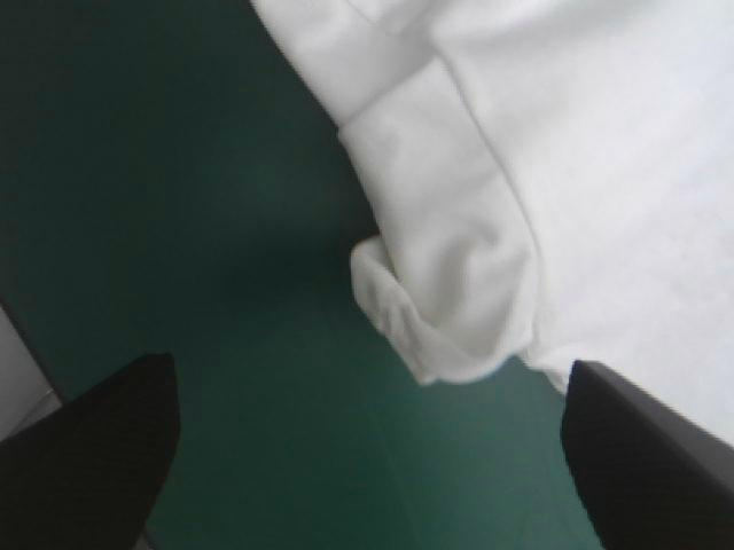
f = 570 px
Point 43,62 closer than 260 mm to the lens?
Yes.
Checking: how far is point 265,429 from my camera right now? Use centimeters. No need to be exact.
20 cm.
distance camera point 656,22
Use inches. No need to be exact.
7 in.
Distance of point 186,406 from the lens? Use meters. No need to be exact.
0.20 m.
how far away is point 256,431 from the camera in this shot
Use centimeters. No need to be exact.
20 cm.
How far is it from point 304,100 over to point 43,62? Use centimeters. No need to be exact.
8 cm.
